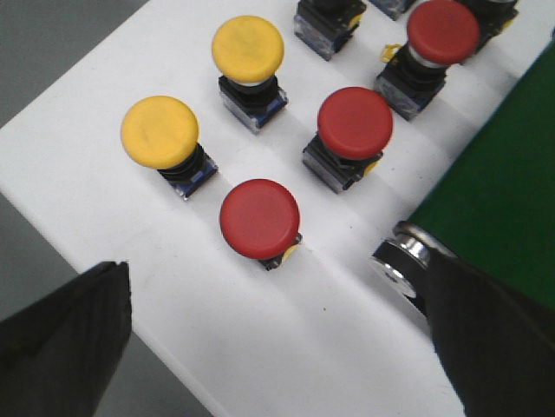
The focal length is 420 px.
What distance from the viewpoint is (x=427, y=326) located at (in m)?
0.258

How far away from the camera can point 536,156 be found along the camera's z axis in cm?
21.2

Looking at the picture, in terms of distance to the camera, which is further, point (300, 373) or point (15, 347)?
point (300, 373)

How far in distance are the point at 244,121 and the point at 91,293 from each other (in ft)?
0.675

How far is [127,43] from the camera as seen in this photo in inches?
11.79

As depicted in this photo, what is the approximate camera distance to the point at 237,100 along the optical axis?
0.847 feet

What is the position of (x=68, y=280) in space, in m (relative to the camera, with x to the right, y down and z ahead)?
(-0.131, 0.057, 0.267)

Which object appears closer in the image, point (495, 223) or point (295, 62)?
point (495, 223)

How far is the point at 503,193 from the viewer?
0.680 feet

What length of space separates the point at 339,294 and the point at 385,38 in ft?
0.592

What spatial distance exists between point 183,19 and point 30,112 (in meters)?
0.121

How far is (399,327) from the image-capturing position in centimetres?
25.7

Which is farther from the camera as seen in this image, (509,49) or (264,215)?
(509,49)

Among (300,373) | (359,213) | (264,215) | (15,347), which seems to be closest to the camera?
(15,347)

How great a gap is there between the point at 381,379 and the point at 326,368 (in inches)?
1.27

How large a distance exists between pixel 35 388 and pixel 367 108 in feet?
0.595

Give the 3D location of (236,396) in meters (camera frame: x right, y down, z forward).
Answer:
(-0.024, 0.118, 0.245)

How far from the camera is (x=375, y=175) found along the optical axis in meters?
0.279

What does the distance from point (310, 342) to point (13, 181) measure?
0.697ft

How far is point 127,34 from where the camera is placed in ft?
0.988

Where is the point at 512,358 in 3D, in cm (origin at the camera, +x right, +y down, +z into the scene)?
(4.0, 2.9, 7.3)

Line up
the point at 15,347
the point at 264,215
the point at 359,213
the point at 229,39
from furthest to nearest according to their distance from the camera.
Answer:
the point at 359,213, the point at 229,39, the point at 264,215, the point at 15,347

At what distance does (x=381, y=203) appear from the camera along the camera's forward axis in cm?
27.5
